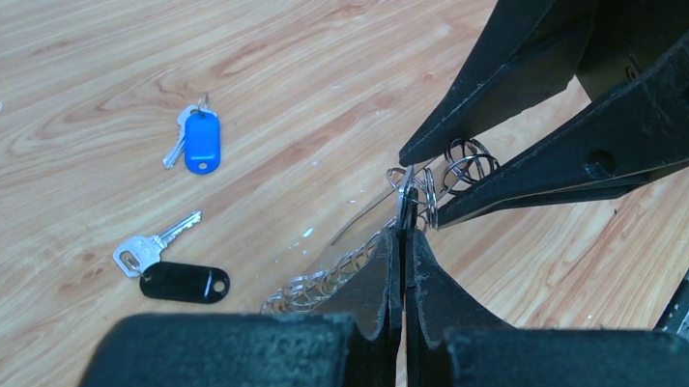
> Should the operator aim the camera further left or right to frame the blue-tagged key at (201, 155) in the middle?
left
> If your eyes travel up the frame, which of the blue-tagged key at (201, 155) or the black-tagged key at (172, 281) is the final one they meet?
the blue-tagged key
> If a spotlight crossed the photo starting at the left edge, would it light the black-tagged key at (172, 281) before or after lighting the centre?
before
